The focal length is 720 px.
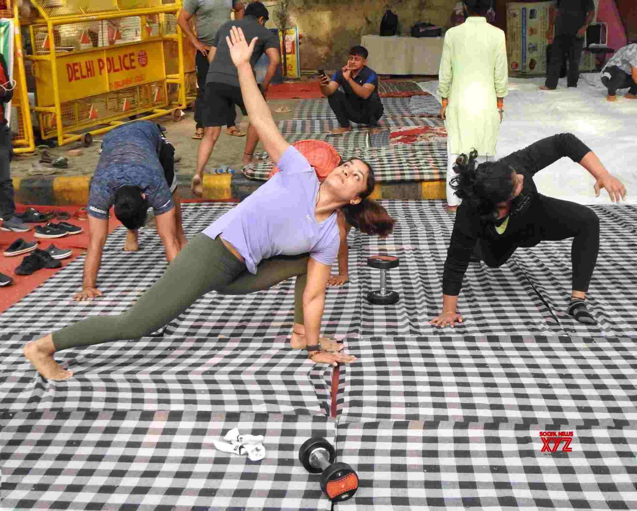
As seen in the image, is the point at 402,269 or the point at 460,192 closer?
the point at 460,192

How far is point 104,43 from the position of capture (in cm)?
787

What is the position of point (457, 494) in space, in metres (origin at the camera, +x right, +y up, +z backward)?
(0.46, -0.79, -2.38)

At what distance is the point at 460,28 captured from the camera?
5027 millimetres

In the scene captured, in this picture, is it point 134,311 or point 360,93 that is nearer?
point 134,311

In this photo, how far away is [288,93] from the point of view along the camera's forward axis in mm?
10484

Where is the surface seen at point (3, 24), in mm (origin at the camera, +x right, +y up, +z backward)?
(-2568, 1888, -5887)

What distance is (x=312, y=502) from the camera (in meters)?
2.36

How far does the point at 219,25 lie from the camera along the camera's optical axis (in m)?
7.14

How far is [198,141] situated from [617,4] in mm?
6996

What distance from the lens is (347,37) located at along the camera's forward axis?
40.5ft

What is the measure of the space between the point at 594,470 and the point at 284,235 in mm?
1446

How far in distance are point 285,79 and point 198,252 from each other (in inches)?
379

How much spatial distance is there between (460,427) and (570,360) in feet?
2.47

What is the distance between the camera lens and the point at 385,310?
3768mm

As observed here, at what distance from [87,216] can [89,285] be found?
210cm

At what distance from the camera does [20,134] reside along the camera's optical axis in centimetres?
711

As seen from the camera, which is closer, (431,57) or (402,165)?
(402,165)

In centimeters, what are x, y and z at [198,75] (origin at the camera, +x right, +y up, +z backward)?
(-123, 185, -741)

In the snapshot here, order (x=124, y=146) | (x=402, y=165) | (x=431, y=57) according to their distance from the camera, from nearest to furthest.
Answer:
(x=124, y=146) → (x=402, y=165) → (x=431, y=57)

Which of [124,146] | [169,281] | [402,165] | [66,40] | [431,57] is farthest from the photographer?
[431,57]

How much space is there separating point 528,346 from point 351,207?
3.50 ft

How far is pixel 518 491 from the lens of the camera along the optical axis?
2381mm
